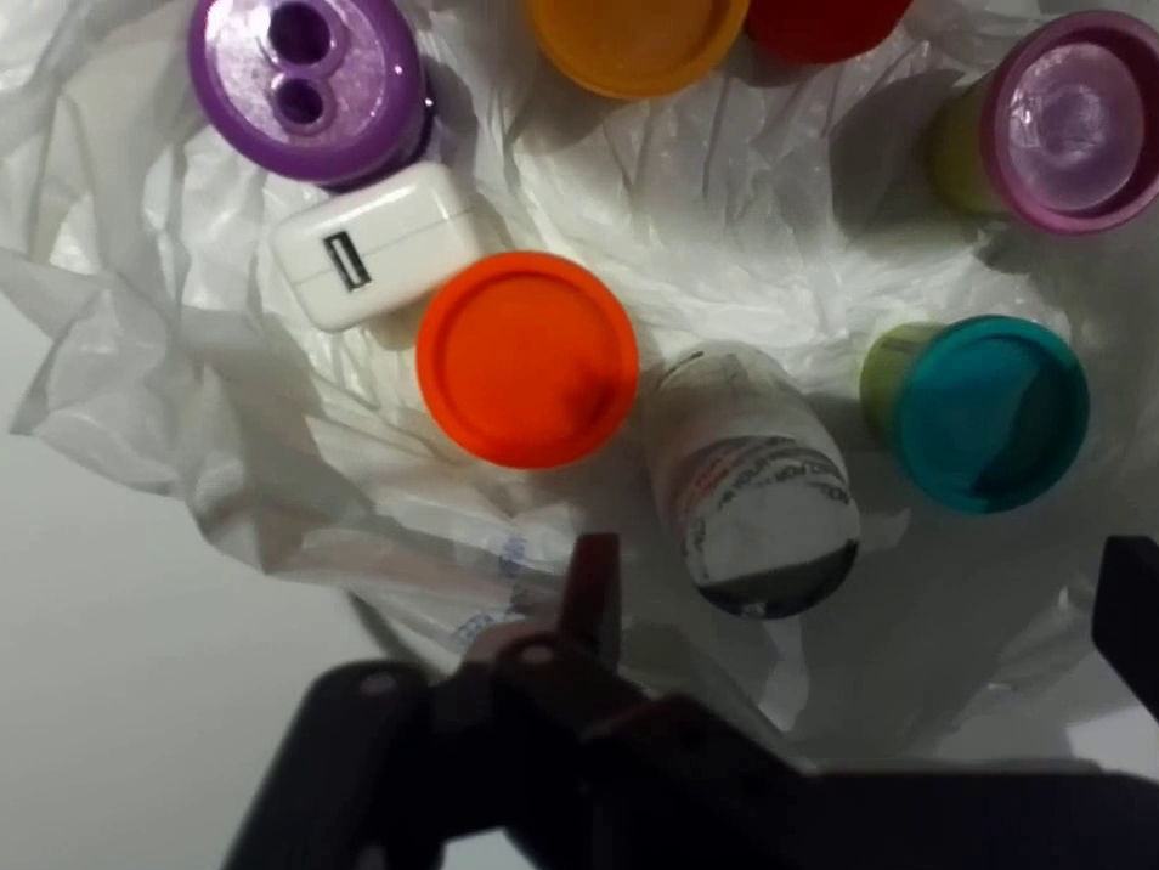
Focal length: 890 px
Set the gripper width for the white USB plug: how wide is it? Reply in plain English.
Answer: The estimated width of the white USB plug is 0.027 metres.
How much does the white USB plug measure along its longest side? Reply in plain English.
Answer: Tip to tip, the white USB plug measures about 0.043 metres.
